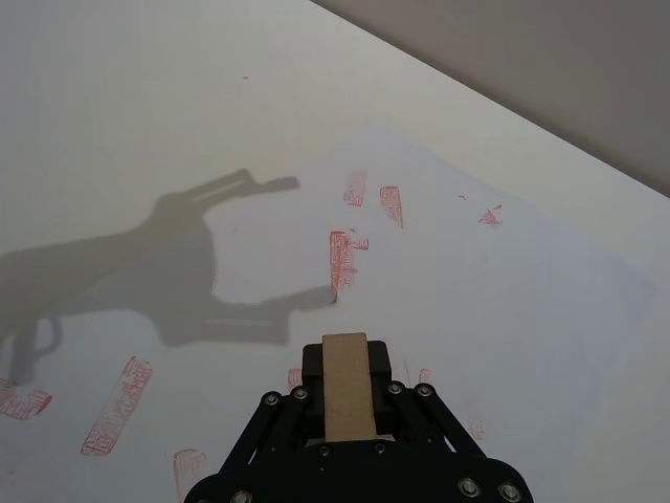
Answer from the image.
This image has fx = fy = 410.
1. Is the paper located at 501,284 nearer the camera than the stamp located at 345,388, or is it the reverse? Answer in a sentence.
For the paper located at 501,284 versus the stamp located at 345,388, closer to the camera is the stamp.
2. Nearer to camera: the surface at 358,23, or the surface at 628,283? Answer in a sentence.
Checking the surface at 358,23 against the surface at 628,283, the one with less depth is the surface at 628,283.
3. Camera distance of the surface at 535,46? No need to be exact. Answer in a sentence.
From where the picture was taken, the surface at 535,46 is about 0.29 meters away.
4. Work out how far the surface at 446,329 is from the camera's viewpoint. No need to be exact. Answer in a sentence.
Relative to the camera, the surface at 446,329 sits at a depth of 0.19 meters.
